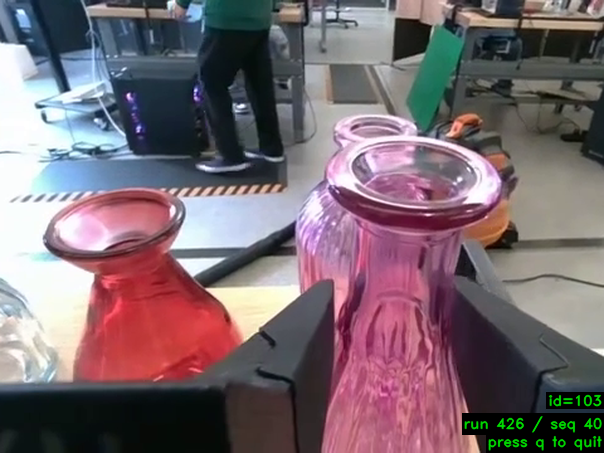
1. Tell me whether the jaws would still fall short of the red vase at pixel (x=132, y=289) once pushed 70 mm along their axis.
No
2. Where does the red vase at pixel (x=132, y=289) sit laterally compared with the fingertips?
Left: 89 mm
